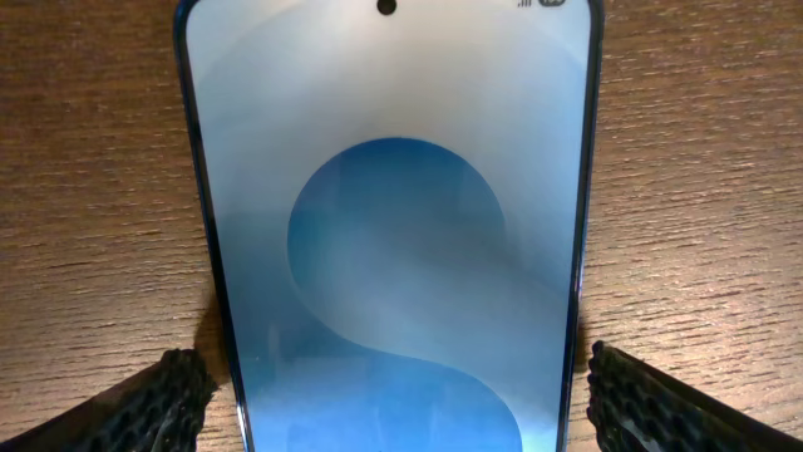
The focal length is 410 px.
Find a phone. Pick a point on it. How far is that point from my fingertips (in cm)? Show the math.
Where the fingertips would meet: pixel (398, 371), depth ≈ 9.5 cm
Phone: pixel (392, 113), depth ≈ 8.0 cm
Forward = object depth - fingertip depth = 8.0 - 9.5 = -1.5 cm
Right of the fingertips ≈ -0.1 cm
Down from the fingertips ≈ -5.6 cm
Total distance = sqrt(forward^2 + right^2 + down^2) = sqrt((-1.5)^2 + (-0.1)^2 + (-5.6)^2) = 5.8 cm
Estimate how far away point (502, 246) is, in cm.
8.8
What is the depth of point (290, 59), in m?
0.08
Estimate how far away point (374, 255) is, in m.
0.09
